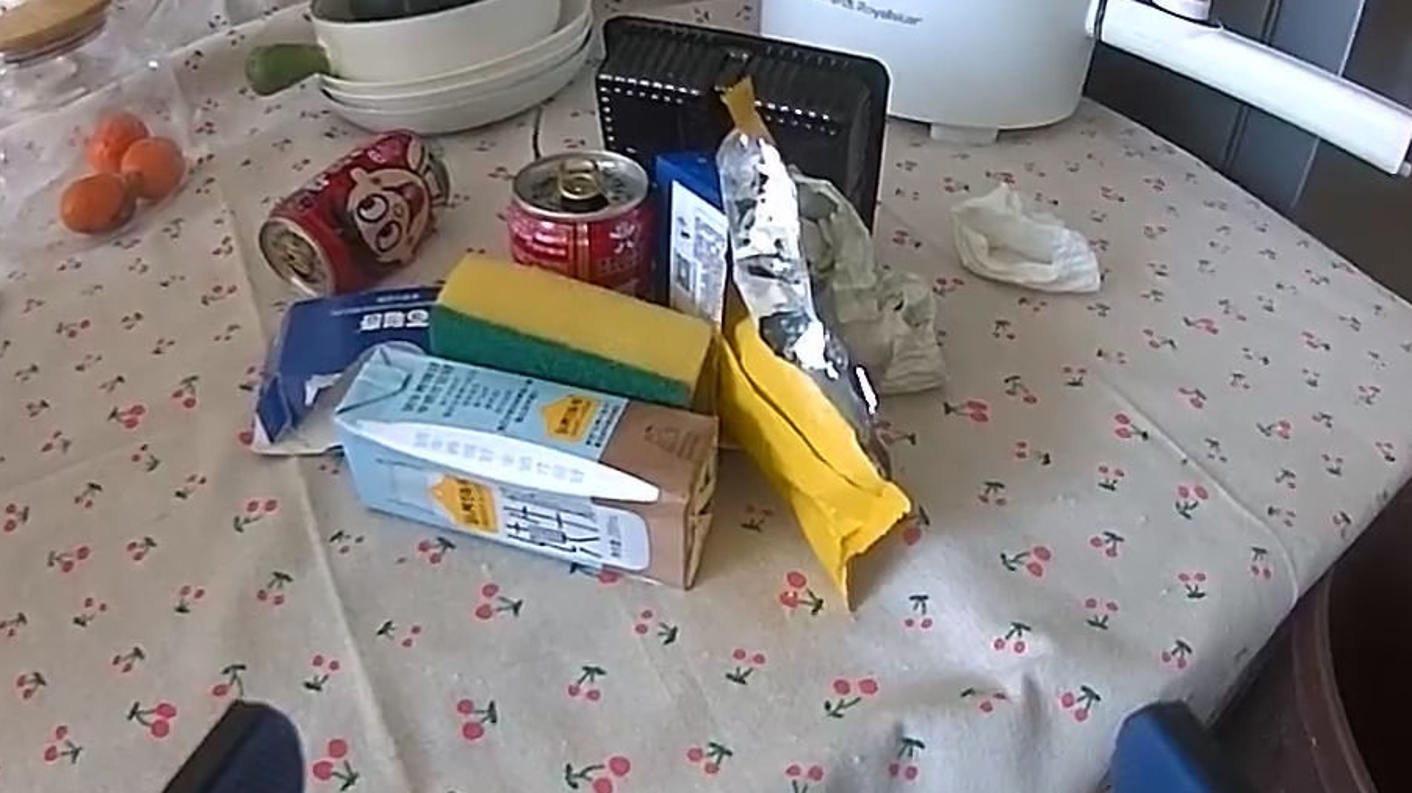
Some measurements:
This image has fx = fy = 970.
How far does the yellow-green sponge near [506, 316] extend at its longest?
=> Approximately 90 millimeters.
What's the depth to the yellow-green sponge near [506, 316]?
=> 296 millimeters from the camera.
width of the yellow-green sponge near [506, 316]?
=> That'd be about 33 millimeters.
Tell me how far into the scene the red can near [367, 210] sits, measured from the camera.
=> It's 399 millimeters away.
